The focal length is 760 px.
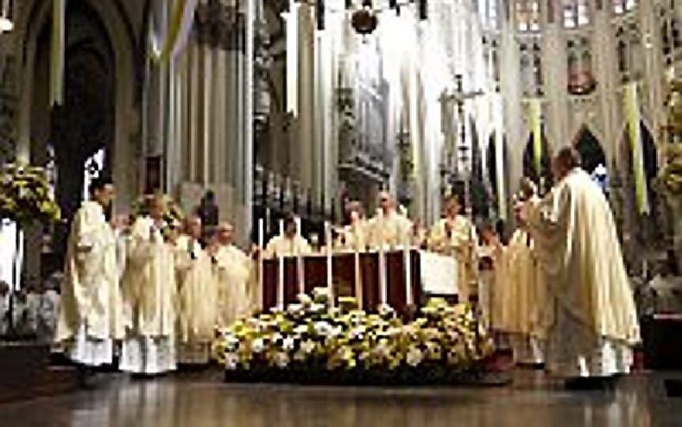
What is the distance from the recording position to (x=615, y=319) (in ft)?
19.9

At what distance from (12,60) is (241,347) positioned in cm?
955

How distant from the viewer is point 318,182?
19484mm

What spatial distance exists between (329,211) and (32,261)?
7298mm

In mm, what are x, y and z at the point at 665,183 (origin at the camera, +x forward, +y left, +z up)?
(6449, -2758, 256)

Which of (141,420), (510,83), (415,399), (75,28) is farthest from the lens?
(510,83)

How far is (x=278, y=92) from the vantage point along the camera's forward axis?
2000 centimetres

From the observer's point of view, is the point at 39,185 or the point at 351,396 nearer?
the point at 351,396

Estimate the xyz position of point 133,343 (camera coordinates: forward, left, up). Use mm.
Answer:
(8688, 2375, -1484)

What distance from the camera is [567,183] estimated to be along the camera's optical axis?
6387 mm

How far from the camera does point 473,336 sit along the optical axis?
6.77 metres

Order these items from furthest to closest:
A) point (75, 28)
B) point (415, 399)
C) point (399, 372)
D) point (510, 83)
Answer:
1. point (510, 83)
2. point (75, 28)
3. point (399, 372)
4. point (415, 399)

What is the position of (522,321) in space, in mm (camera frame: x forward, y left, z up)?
(9820, -2352, -1397)

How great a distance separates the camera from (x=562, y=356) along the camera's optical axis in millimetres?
6137

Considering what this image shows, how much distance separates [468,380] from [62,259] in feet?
40.8

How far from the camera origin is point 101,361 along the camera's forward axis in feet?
25.7

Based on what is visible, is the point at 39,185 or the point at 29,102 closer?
the point at 39,185

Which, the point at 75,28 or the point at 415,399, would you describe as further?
the point at 75,28

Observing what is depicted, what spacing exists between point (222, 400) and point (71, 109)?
15.6 metres

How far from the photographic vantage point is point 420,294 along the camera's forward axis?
291 inches

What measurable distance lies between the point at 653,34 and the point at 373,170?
18.2 meters

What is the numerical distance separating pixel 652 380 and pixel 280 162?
13.3 meters

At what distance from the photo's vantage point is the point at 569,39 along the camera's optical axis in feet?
133
